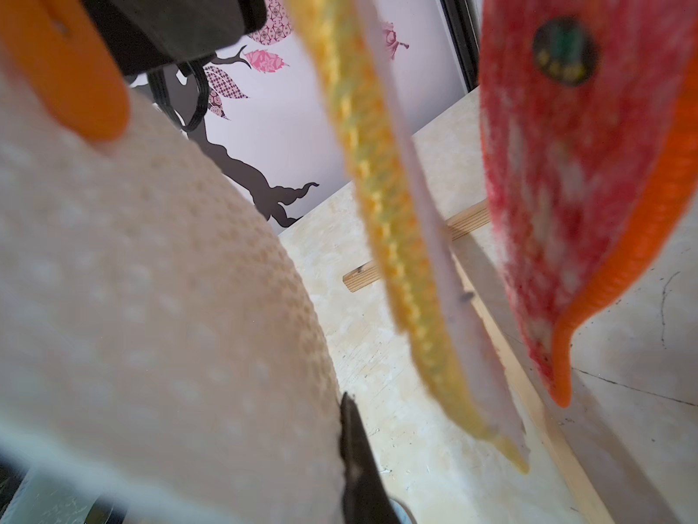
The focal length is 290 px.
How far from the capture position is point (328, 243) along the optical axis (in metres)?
0.533

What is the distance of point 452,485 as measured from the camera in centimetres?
23.2

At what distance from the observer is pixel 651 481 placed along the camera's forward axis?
188mm

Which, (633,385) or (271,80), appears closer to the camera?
(633,385)

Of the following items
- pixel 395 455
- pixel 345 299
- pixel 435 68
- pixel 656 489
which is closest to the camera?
pixel 656 489

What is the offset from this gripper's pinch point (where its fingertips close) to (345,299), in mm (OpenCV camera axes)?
(-1, 1, 323)

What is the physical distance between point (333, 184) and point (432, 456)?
1.877ft

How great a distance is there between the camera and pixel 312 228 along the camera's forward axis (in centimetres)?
60.0

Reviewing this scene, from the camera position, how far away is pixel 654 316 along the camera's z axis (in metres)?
0.232

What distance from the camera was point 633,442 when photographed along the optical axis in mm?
200

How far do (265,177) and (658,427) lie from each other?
66.8cm

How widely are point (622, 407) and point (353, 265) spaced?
0.315 metres

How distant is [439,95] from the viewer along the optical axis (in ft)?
2.125

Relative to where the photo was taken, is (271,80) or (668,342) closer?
(668,342)

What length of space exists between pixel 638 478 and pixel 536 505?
0.059 meters

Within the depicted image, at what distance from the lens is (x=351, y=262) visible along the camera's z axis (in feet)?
1.521

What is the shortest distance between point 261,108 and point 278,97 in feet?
0.129

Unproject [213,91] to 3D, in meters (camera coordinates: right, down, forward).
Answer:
(-0.270, -0.314, 0.553)

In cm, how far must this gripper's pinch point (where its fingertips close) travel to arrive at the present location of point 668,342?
25.7

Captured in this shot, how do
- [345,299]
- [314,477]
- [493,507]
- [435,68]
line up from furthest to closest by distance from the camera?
[435,68]
[345,299]
[493,507]
[314,477]

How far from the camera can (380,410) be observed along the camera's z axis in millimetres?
295

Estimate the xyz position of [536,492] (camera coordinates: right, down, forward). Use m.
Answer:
(0.123, 0.142, 0.208)

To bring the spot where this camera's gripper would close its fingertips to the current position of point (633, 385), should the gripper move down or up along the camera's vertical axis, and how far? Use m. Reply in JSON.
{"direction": "down", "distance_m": 0.030}

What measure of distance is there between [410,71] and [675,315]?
0.569 meters

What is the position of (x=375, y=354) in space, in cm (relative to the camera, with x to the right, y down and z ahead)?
(2.9, 9.6, 33.7)

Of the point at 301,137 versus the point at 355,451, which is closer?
the point at 355,451

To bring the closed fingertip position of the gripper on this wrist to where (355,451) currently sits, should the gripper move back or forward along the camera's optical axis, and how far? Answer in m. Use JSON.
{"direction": "back", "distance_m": 0.025}
